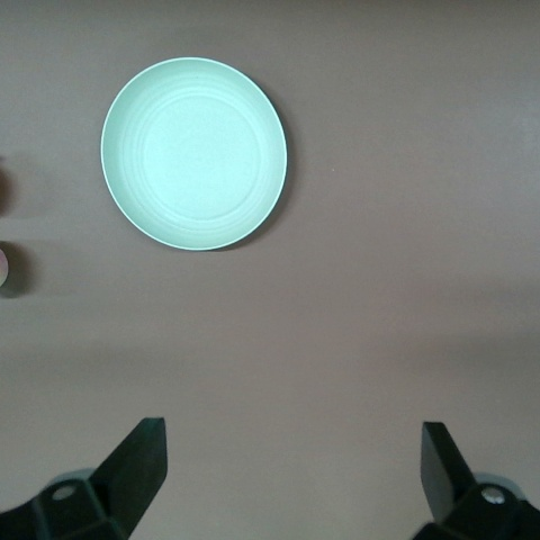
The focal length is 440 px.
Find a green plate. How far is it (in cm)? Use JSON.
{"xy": [195, 145], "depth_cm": 54.2}
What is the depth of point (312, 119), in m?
0.54
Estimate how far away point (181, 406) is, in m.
0.60
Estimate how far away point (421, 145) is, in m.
0.54
